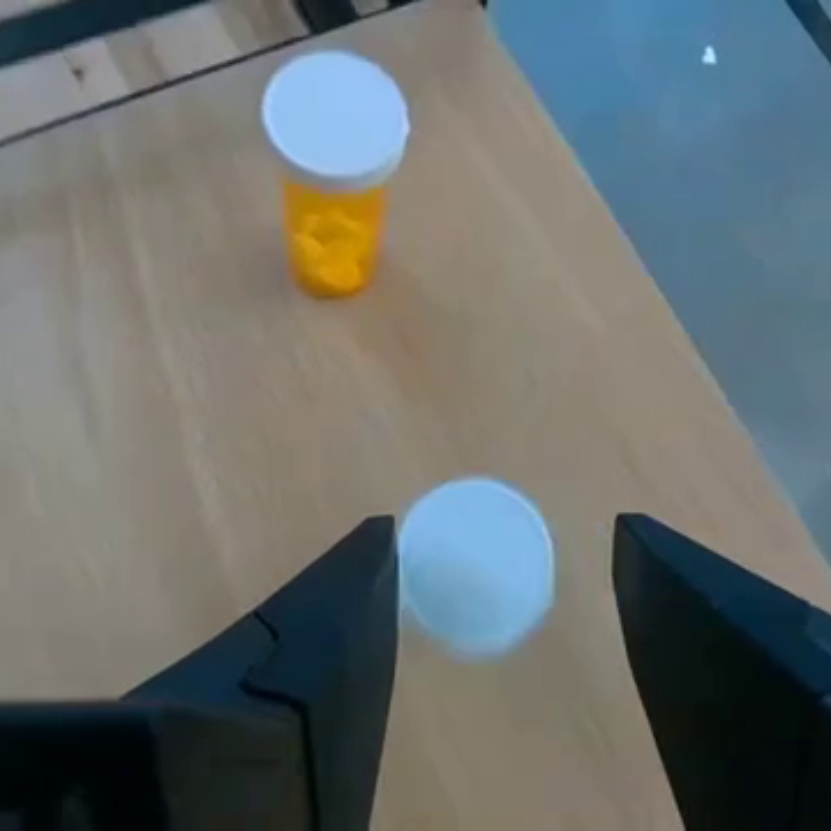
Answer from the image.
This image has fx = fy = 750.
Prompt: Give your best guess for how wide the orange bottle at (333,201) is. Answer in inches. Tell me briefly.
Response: Measured across, the orange bottle at (333,201) comes to 0.8 inches.

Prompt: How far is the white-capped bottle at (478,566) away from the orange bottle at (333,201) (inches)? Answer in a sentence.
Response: The segment joining the white-capped bottle at (478,566) and the orange bottle at (333,201) has a length of 3.1 inches.

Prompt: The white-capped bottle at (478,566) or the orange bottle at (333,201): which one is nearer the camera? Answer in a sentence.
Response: Of the white-capped bottle at (478,566) and the orange bottle at (333,201), the one in front from the camera's view is the white-capped bottle.

